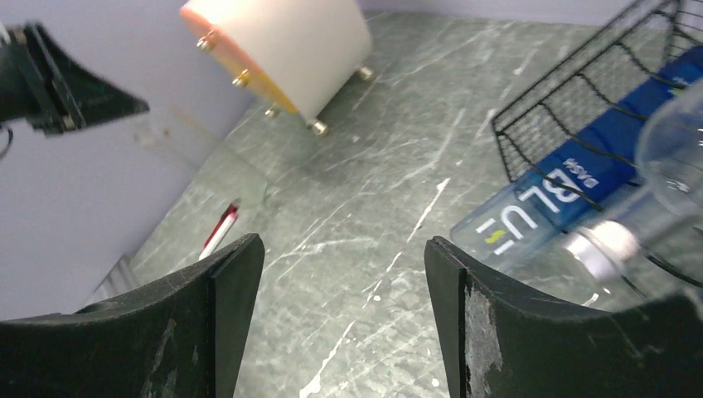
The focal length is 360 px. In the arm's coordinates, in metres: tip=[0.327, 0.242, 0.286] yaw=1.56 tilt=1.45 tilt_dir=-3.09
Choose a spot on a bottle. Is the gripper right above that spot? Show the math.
Bottle: pixel (662, 209)
Where the gripper would land: (478, 348)
Gap right in the image ≈ 0.141 m
Gap up in the image ≈ 0.038 m
Image right, in the arm's axes = (cos(yaw), sin(yaw)) = (cos(1.56), sin(1.56)) = (0.011, 1.000)
Image up, in the arm's axes = (-sin(yaw), cos(yaw)) = (-1.000, 0.011)
Move = gap right * image right + gap up * image up = 0.141 * (0.011, 1.000) + 0.038 * (-1.000, 0.011) = (-0.036, 0.141) m
New position = tip + move = (0.327, 0.242) + (-0.036, 0.141) = (0.291, 0.383) m
Length of the move = sqrt((-0.036)^2 + 0.141^2) = 0.146 m
Lined up (within 0.02 m)? 0.146 >= 0.02, so no
